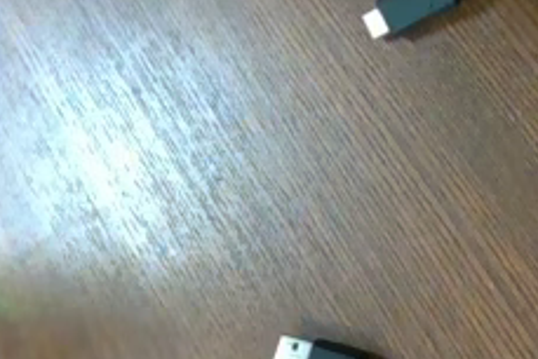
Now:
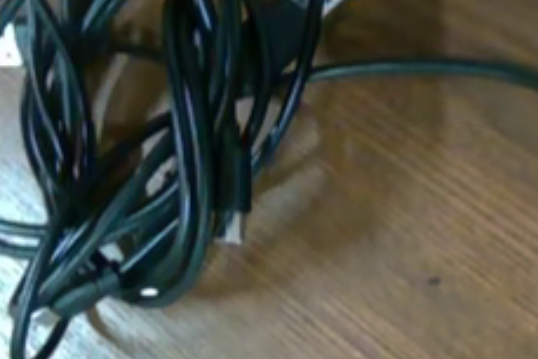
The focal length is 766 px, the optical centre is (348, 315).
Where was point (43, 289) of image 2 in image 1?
moved
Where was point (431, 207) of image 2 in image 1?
out of view
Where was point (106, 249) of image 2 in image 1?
moved
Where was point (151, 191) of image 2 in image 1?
moved
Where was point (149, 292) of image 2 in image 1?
moved
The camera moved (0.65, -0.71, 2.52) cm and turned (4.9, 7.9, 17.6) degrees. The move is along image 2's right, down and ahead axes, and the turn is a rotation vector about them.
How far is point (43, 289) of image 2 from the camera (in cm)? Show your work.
Match in image 1: it moved, so can't triangulate
Depth by eye ≈ 20.3 cm
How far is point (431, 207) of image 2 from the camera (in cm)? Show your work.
Match in image 1: out of view, so can't triangulate
Depth by eye ≈ 18.7 cm
